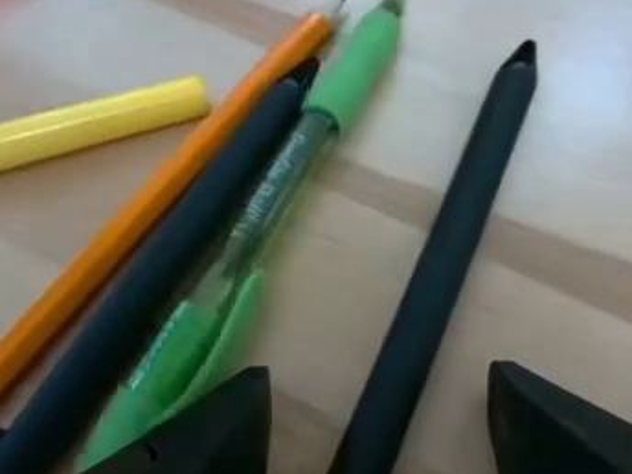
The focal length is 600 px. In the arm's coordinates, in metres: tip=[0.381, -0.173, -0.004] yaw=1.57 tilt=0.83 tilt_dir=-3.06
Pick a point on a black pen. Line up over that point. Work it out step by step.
Black pen: at (425, 304)
Where the gripper would land: (382, 395)
Offset right in the picture ≈ 0.009 m
Offset up in the picture ≈ 0.016 m
Picture right, in the arm's axes = (cos(yaw), sin(yaw)) = (cos(1.57), sin(1.57)) = (0.001, 1.000)
Picture up, in the arm's axes = (-sin(yaw), cos(yaw)) = (-1.000, 0.001)
Move = offset right * picture right + offset up * picture up = 0.009 * (0.001, 1.000) + 0.016 * (-1.000, 0.001) = (-0.016, 0.009) m
New position = tip + move = (0.381, -0.173) + (-0.016, 0.009) = (0.365, -0.164) m
Length of the move = sqrt((-0.016)^2 + 0.009^2) = 0.018 m
Lined up before the move (within 0.02 m)? 0.018 < 0.02, so yes
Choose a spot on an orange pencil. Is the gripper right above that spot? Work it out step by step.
Orange pencil: at (122, 248)
Where the gripper would land: (382, 395)
Offset right in the picture ≈ -0.052 m
Offset up in the picture ≈ 0.031 m
Picture right, in the arm's axes = (cos(yaw), sin(yaw)) = (cos(1.57), sin(1.57)) = (0.001, 1.000)
Picture up, in the arm's axes = (-sin(yaw), cos(yaw)) = (-1.000, 0.001)
Move = offset right * picture right + offset up * picture up = -0.052 * (0.001, 1.000) + 0.031 * (-1.000, 0.001) = (-0.031, -0.052) m
New position = tip + move = (0.381, -0.173) + (-0.031, -0.052) = (0.350, -0.225) m
Length of the move = sqrt((-0.031)^2 + (-0.052)^2) = 0.061 m
Lined up (within 0.02 m)? 0.061 >= 0.02, so no
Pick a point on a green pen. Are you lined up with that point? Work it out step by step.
Green pen: at (287, 193)
Where the gripper would land: (382, 395)
Offset right in the picture ≈ -0.018 m
Offset up in the picture ≈ 0.042 m
Picture right, in the arm's axes = (cos(yaw), sin(yaw)) = (cos(1.57), sin(1.57)) = (0.001, 1.000)
Picture up, in the arm's axes = (-sin(yaw), cos(yaw)) = (-1.000, 0.001)
Move = offset right * picture right + offset up * picture up = -0.018 * (0.001, 1.000) + 0.042 * (-1.000, 0.001) = (-0.042, -0.018) m
New position = tip + move = (0.381, -0.173) + (-0.042, -0.018) = (0.339, -0.191) m
Length of the move = sqrt((-0.042)^2 + (-0.018)^2) = 0.046 m
Lined up (within 0.02 m)? 0.046 >= 0.02, so no
